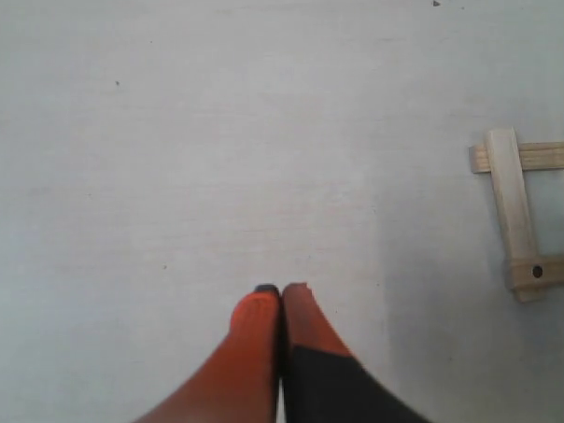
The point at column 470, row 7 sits 335 mm from the camera.
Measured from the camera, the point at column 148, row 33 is 276 mm away.
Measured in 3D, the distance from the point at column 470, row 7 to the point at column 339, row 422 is 349 mm.
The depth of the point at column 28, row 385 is 231 mm.
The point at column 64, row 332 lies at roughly 239 mm from the camera.
